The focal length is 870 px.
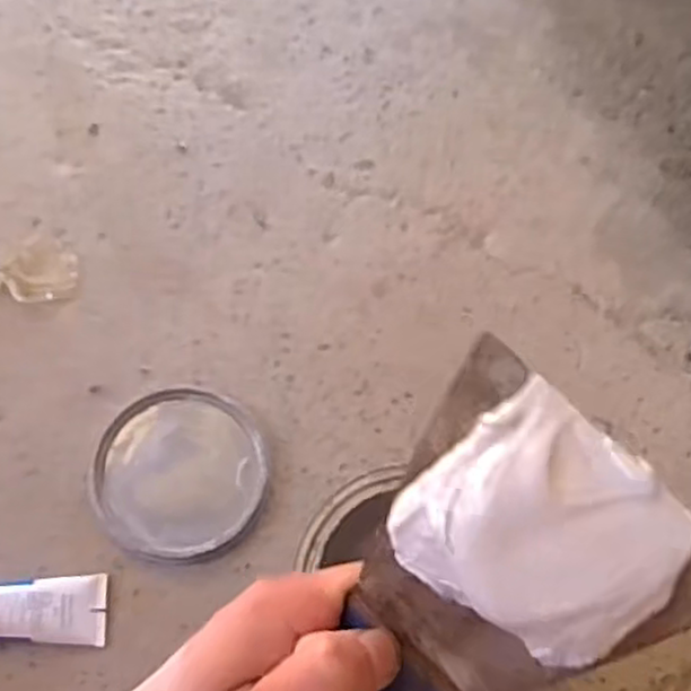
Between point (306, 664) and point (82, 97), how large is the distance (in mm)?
716

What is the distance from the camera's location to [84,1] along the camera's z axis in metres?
0.884

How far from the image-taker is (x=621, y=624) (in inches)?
8.90

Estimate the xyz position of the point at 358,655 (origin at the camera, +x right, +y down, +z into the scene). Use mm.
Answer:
(4, 92, 251)

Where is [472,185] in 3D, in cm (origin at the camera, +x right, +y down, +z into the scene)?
(11.9, -14.8, 83.3)

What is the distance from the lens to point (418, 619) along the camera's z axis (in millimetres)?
267

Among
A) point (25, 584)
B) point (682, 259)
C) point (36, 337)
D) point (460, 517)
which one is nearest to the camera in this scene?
point (460, 517)

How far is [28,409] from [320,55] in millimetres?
442

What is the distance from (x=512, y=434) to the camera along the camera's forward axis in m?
0.233

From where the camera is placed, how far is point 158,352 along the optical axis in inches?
28.99

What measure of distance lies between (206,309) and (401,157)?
0.242 m

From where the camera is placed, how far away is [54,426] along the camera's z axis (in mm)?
714

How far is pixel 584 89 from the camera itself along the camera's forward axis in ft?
2.916

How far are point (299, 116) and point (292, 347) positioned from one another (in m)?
0.246

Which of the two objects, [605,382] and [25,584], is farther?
[605,382]

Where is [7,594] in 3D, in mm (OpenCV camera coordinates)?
(-259, 191, 641)

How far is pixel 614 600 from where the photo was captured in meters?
0.222

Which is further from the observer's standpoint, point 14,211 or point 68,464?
point 14,211

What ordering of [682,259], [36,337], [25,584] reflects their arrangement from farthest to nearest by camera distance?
1. [682,259]
2. [36,337]
3. [25,584]

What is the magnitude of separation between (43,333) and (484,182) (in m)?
0.427

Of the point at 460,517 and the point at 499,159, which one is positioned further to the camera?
the point at 499,159

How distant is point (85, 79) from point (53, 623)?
0.511 meters

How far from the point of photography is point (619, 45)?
91.4 centimetres
